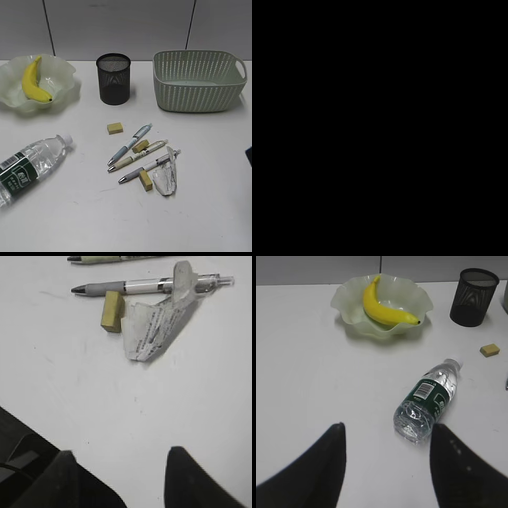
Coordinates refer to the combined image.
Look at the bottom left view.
Query: Estimate the tan eraser block near [112, 311]'s real width, not how big it looks in the image.
Result: about 18 mm
Query: What's the end-to-end length of the tan eraser block near [112, 311]?
Result: about 34 mm
Query: Say how far the tan eraser block near [112, 311] is from the grey pen near [137, 286].
Result: about 36 mm
